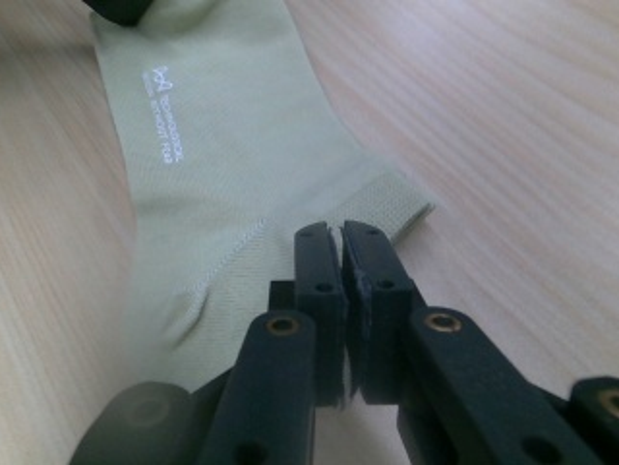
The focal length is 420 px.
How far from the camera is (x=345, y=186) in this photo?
5.32 inches

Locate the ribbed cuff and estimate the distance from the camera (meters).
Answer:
[391,198], 0.128 meters

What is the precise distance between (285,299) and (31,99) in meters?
0.16

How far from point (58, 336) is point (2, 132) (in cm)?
9.1

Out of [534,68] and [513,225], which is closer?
[513,225]

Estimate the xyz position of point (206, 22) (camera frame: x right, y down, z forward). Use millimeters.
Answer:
(-46, -92, 183)

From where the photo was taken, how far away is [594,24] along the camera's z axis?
184 millimetres

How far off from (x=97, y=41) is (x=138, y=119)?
5.2cm

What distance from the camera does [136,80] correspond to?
0.559 feet

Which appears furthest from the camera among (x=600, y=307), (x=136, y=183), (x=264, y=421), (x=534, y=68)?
(x=534, y=68)

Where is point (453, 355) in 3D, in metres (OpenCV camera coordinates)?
(0.021, 0.018, 0.061)

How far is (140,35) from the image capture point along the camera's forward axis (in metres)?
0.18

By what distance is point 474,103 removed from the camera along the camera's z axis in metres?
0.17

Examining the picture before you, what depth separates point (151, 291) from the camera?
131 millimetres

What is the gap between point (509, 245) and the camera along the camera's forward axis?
0.14m

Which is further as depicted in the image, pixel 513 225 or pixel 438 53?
pixel 438 53

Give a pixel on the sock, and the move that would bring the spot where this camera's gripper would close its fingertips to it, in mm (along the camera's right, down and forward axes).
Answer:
(209, 146), offset (-42, -38, 40)

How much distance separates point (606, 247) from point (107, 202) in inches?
6.63

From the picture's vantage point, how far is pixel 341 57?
17.7 centimetres
